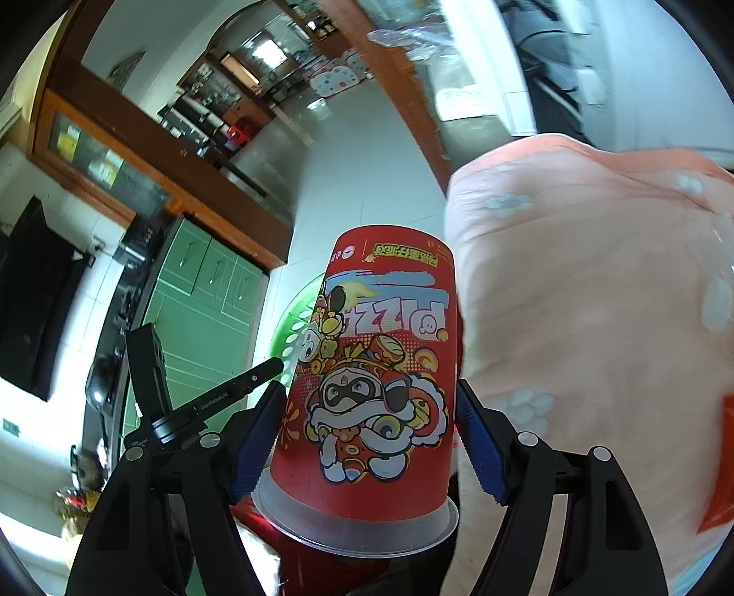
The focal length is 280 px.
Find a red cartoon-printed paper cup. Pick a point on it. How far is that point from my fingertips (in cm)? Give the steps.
Where the fingertips would meet: at (368, 390), depth ≈ 12.9 cm
Red cartoon-printed paper cup: at (381, 367), depth ≈ 9.1 cm
Forward = object depth - fingertip depth = 9.1 - 12.9 = -3.8 cm
Right of the fingertips ≈ 0.4 cm
Down from the fingertips ≈ -1.9 cm
Straight-line distance = sqrt(forward^2 + right^2 + down^2) = sqrt((-3.8)^2 + 0.4^2 + (-1.9)^2) = 4.3 cm
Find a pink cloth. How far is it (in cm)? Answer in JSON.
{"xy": [597, 321], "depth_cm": 15.3}
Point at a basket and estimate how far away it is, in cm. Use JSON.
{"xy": [294, 321], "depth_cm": 44.1}
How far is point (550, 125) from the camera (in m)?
0.223
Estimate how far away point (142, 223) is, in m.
1.087
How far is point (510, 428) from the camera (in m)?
0.077
